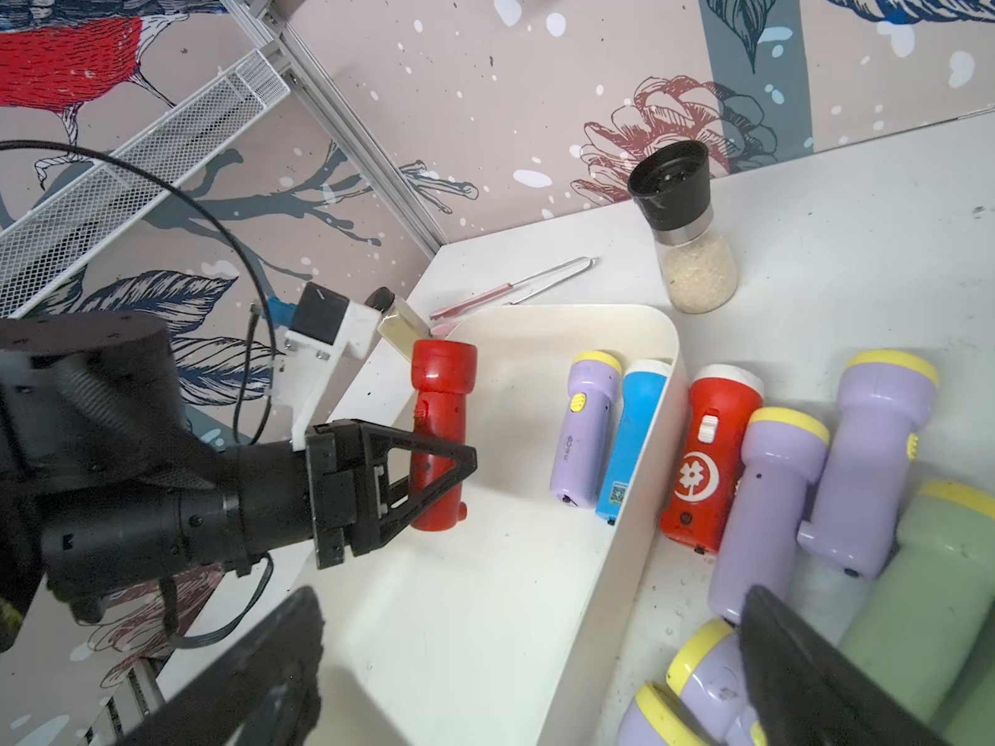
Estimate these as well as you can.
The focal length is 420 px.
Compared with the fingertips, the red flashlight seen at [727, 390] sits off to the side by thirteen centimetres right.
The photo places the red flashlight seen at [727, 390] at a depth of twenty-nine centimetres.
